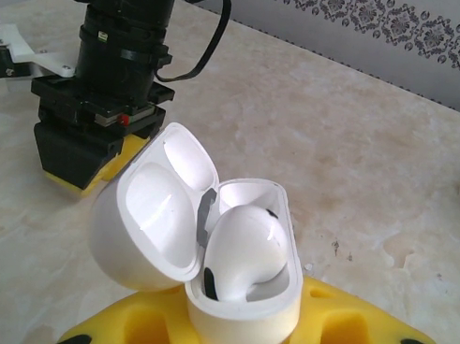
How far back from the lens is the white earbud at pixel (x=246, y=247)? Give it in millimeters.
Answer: 63 mm.
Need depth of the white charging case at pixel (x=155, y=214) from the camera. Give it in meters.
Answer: 0.065 m.
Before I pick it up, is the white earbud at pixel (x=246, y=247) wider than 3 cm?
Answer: No.
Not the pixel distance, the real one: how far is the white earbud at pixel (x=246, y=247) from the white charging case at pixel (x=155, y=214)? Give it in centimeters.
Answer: 1.7 cm.
